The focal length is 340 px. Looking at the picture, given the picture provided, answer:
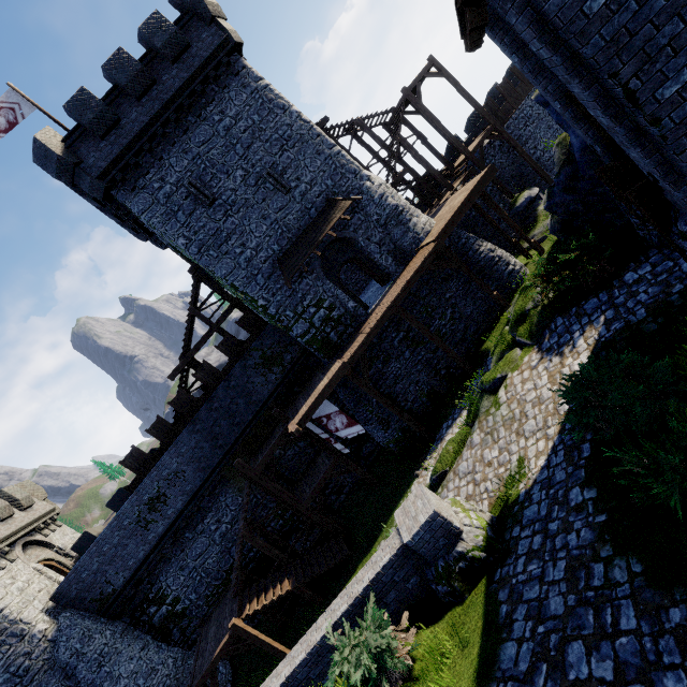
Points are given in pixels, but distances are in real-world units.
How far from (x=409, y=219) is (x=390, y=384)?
9454 mm

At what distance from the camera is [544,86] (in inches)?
322

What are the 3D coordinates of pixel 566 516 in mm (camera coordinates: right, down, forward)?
(4103, 3194, 6328)

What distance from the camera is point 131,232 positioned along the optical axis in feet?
79.9

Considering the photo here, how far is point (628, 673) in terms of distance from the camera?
12.2ft

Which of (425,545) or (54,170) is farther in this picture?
(54,170)

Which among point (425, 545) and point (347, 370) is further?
point (347, 370)

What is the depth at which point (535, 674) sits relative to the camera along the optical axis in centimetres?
442

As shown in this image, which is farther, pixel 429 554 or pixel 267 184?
pixel 267 184

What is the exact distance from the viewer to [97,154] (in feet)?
53.2

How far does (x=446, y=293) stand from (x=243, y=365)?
1244 centimetres

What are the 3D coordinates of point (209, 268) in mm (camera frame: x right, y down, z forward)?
(-6961, -3886, 17891)

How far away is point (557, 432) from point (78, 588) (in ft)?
75.8

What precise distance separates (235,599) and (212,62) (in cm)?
2640

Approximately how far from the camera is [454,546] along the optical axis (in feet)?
24.0

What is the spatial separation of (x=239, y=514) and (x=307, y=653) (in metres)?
13.7

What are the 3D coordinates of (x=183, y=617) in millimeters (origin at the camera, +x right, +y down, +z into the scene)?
(-8862, 15145, 18969)

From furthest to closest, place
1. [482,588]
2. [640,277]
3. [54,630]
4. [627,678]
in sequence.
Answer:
[54,630] > [640,277] > [482,588] > [627,678]

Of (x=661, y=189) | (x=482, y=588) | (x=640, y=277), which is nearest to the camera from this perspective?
(x=661, y=189)

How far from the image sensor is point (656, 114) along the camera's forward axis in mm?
4773

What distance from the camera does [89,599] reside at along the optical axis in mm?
17500

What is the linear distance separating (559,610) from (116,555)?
21036 mm

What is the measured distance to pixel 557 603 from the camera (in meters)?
5.06
